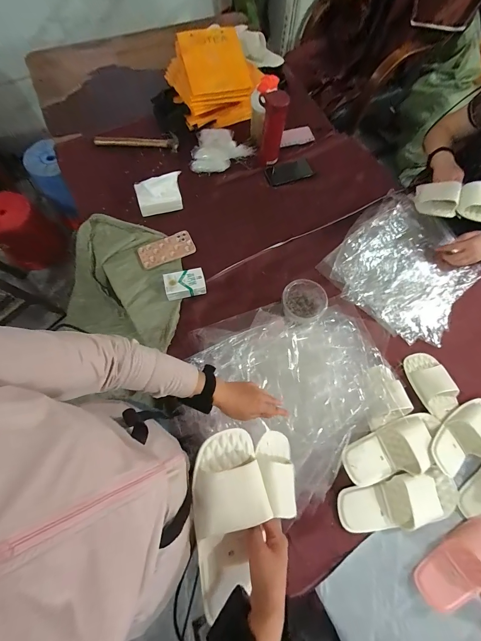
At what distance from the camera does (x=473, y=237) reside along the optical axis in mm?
776

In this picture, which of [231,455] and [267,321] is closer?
[231,455]

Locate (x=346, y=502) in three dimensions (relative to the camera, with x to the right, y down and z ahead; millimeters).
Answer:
(233, 402, 616)

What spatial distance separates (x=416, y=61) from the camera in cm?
127.8

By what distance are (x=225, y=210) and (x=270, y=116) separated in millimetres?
304

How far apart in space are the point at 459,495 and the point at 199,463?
609 millimetres

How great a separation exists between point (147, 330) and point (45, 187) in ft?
3.484

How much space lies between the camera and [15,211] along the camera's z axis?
1185 mm

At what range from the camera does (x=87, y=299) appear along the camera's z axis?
96.2 centimetres

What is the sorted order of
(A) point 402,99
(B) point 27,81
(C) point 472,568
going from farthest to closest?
1. (A) point 402,99
2. (B) point 27,81
3. (C) point 472,568

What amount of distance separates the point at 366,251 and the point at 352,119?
1020 millimetres

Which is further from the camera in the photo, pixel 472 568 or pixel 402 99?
pixel 402 99

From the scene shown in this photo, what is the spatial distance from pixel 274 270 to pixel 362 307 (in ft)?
0.865

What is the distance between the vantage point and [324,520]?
615 millimetres

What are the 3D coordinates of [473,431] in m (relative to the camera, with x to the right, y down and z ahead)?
(0.518, 0.246, 0.623)

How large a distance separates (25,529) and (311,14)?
2.132 meters

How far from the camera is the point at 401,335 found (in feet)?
2.489

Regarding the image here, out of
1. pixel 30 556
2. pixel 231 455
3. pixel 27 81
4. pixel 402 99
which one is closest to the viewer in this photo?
pixel 30 556

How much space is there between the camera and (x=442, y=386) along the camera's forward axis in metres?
0.672

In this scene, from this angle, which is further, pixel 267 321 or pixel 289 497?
pixel 267 321

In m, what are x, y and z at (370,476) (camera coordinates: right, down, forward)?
(0.285, 0.343, 0.615)

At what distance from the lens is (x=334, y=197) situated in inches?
36.04

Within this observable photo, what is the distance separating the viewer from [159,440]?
1.435 ft
